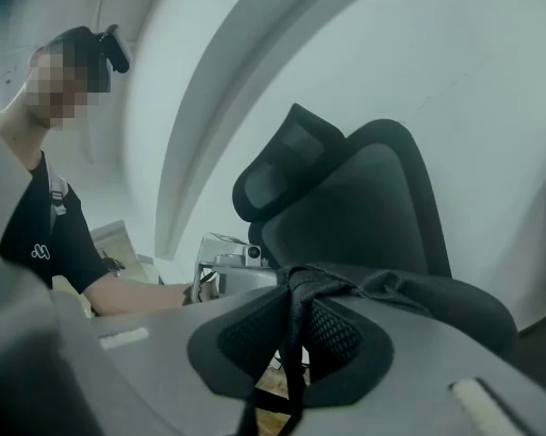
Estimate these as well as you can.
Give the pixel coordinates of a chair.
[371, 208]
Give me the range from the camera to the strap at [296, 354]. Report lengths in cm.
9.5 centimeters
